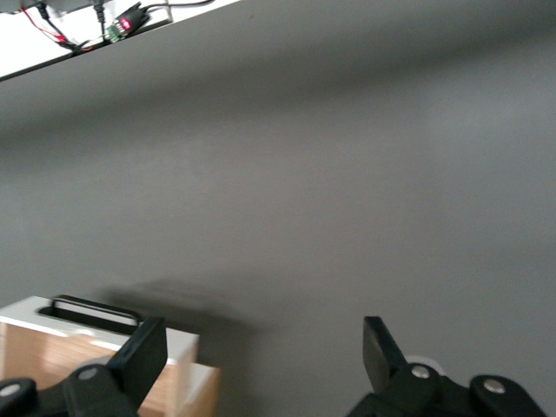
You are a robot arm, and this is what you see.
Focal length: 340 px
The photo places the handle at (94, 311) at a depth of 544 millimeters.
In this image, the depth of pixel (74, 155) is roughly 675 millimeters.
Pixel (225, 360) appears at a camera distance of 683 millimeters.
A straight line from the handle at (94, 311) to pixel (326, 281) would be 399 millimeters long.
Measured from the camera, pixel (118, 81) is 638 millimeters away.
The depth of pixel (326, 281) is 627 millimeters.
